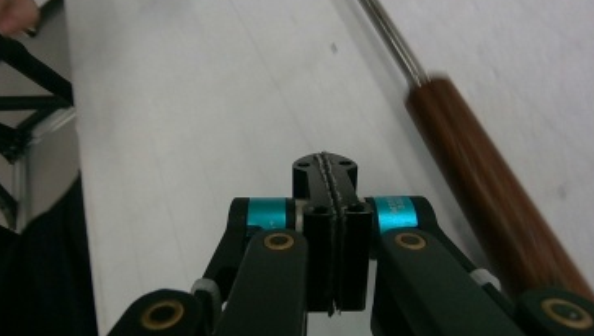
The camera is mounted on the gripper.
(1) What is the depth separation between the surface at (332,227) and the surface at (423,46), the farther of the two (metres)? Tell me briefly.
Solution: Approximately 0.073 meters.
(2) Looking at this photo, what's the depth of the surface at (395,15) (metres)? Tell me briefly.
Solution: I'd say 0.156 meters.
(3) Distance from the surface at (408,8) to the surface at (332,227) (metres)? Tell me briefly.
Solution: Around 0.122 meters.
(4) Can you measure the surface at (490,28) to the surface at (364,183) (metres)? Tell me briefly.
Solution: approx 0.076 meters
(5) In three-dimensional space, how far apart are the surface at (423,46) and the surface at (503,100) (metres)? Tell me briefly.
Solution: approx 0.038 meters
